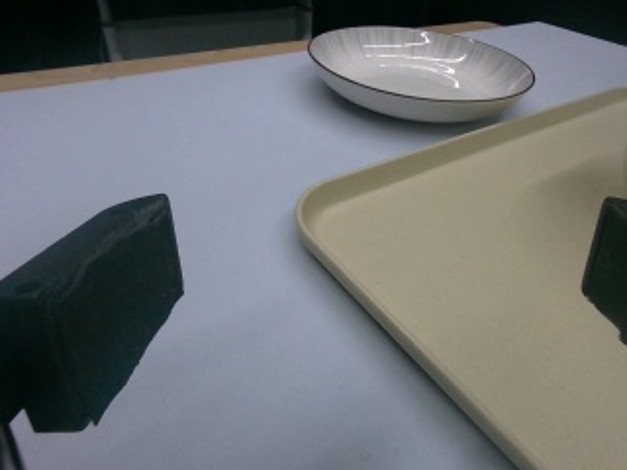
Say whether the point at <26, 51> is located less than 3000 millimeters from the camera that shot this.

yes

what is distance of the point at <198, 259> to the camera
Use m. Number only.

0.190

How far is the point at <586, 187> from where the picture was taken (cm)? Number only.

24.7

